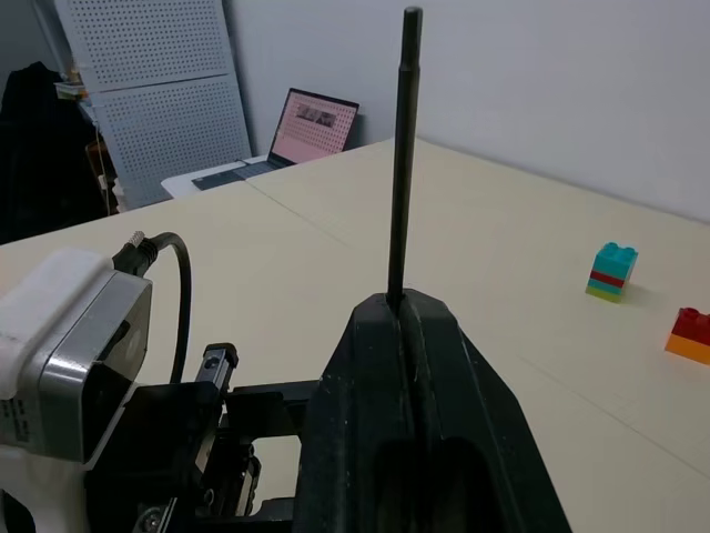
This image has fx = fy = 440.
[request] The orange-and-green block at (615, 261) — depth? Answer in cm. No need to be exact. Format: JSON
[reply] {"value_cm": 41}
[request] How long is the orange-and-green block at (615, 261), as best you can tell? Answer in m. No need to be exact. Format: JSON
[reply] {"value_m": 0.05}
